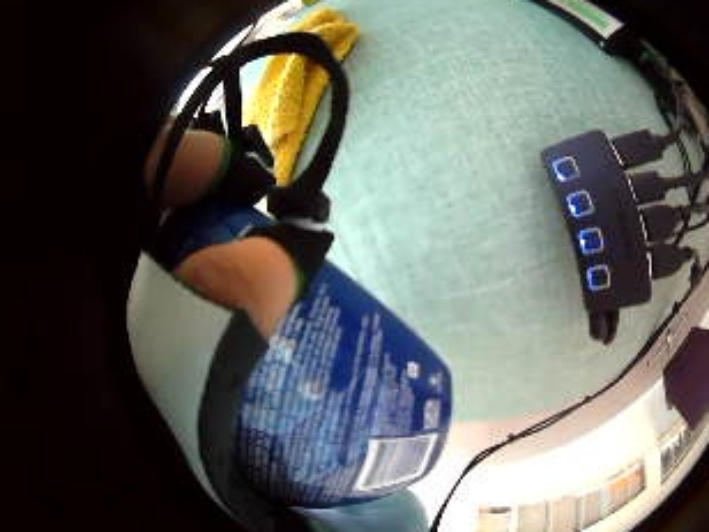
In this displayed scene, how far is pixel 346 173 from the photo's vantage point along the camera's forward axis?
129mm

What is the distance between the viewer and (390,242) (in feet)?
0.416

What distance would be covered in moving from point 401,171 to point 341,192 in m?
0.049

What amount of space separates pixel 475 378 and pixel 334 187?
20.5 centimetres

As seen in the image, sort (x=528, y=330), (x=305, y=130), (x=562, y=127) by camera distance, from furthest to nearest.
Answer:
(x=305, y=130) → (x=528, y=330) → (x=562, y=127)

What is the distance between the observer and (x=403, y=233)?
118 mm

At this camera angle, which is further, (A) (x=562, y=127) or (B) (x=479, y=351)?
(B) (x=479, y=351)

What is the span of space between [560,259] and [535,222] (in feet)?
0.096

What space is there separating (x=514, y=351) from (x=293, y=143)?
245mm

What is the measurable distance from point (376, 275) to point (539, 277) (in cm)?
11.5

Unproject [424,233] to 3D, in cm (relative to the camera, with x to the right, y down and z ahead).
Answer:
(4.3, -2.0, 11.0)

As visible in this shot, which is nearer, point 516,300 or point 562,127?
point 562,127

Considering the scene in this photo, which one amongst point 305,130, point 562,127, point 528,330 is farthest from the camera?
point 305,130

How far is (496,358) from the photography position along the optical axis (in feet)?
0.355

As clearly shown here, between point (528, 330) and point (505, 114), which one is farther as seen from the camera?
point (528, 330)

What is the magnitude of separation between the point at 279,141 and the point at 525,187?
0.183 m

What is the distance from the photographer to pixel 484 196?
3.16 inches

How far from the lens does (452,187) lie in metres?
0.090

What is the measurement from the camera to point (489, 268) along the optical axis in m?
0.092

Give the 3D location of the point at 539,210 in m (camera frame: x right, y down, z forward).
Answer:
(0.095, -0.031, 0.062)

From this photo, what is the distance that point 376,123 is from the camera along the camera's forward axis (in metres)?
0.103

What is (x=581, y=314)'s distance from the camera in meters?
0.055

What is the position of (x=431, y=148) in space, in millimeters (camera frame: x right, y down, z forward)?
(39, -69, 89)
